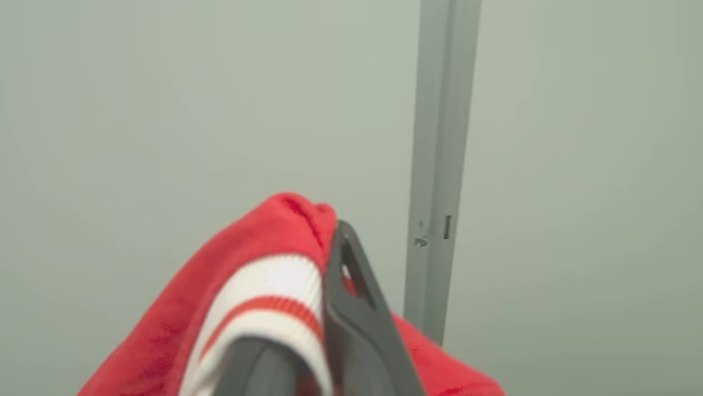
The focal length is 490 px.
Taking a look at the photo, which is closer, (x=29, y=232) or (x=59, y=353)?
(x=29, y=232)

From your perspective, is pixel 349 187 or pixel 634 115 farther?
pixel 634 115

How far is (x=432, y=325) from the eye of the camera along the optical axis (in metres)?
0.732

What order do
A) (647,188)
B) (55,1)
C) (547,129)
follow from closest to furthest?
(55,1) → (547,129) → (647,188)

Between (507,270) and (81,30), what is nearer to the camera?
(81,30)

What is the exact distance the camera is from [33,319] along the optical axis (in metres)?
0.559

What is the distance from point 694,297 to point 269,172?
2.451ft

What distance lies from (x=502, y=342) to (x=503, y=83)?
0.400m

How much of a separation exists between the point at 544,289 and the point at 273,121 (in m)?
0.487

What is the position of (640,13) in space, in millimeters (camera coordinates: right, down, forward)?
(362, -232, 648)

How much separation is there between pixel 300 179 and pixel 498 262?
1.066 ft

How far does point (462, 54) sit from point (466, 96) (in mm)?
51

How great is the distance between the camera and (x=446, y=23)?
0.583m

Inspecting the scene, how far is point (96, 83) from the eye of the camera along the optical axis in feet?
1.627

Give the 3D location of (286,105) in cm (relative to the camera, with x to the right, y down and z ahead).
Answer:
(-7.6, -10.7, 56.2)

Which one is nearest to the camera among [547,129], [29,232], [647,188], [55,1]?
[55,1]

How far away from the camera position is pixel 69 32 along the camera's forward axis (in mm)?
473

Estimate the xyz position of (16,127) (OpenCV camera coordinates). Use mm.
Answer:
(-358, -76, 486)

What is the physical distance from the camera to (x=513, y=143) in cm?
66.4

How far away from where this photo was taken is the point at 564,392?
85.4cm

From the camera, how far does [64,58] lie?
0.480 meters

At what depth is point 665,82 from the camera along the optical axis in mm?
694

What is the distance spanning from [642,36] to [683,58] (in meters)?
0.079
